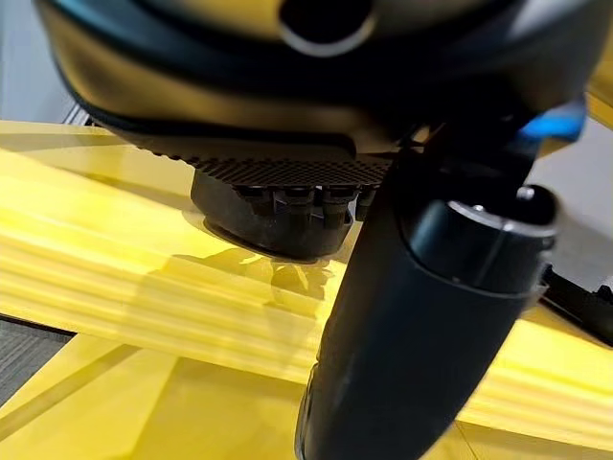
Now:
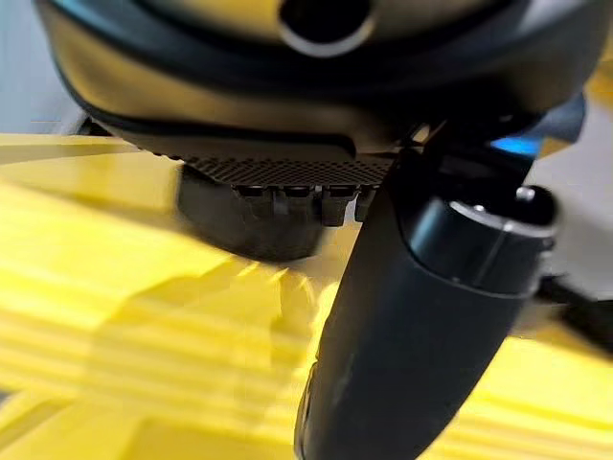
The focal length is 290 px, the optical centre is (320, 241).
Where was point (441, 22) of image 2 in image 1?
on the gripper
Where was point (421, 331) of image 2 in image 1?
on the gripper
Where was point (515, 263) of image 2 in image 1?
on the gripper
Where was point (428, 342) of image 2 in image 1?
on the gripper
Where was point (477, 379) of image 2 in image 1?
on the gripper
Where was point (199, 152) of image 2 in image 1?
on the gripper
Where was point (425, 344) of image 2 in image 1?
on the gripper
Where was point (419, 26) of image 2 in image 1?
on the gripper
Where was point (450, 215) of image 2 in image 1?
on the gripper
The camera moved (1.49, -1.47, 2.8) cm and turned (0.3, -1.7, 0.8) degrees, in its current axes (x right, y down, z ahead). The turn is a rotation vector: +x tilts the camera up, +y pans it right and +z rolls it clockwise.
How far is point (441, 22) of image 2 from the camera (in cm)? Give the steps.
Same point in image 1: it moves with the camera, so can't triangulate
Estimated depth: about 4.1 cm
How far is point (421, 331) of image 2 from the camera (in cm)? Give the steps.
Same point in image 1: it moves with the camera, so can't triangulate
Estimated depth: about 6.6 cm
